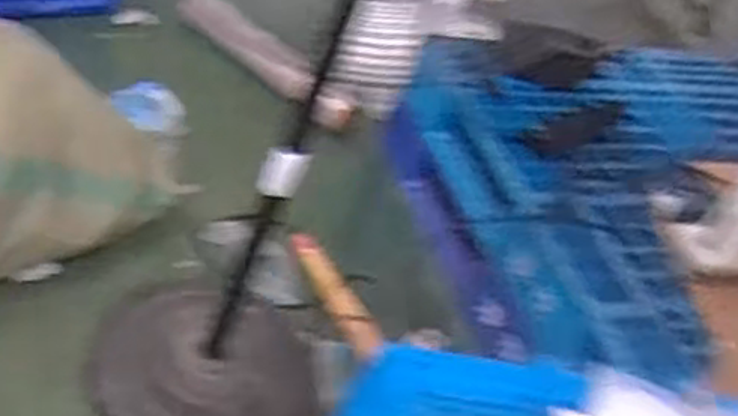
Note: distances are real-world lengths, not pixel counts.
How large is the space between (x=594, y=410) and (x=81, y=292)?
3.581 ft

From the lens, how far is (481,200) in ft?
6.762

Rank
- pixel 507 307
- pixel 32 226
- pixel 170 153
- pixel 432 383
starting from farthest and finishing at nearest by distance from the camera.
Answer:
1. pixel 170 153
2. pixel 507 307
3. pixel 32 226
4. pixel 432 383

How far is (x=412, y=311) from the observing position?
205.4 centimetres

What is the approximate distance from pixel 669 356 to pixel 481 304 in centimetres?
37.2

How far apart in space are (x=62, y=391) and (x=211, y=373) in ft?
0.795

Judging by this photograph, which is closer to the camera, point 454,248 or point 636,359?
point 636,359

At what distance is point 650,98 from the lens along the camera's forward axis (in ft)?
7.351

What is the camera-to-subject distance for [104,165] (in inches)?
72.76

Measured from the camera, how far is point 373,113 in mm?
2168

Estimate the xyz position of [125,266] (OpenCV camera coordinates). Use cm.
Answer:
(-43.1, 10.5, 180.2)

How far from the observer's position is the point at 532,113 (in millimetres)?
2077

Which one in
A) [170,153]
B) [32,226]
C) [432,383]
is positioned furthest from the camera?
[170,153]

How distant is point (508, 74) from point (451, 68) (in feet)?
0.383

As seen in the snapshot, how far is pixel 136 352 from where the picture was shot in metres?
1.701

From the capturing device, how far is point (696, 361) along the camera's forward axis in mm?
1710

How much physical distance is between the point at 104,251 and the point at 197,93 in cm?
87.0

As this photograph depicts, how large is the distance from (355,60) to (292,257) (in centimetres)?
49.2

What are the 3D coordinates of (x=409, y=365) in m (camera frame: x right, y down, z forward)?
(0.035, 0.141, 0.949)

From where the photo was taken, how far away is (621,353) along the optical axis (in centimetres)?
173.9

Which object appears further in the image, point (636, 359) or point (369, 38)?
point (369, 38)

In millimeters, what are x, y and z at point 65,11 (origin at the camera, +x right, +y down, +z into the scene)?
(-715, -463, 2343)

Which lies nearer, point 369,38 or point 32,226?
point 32,226
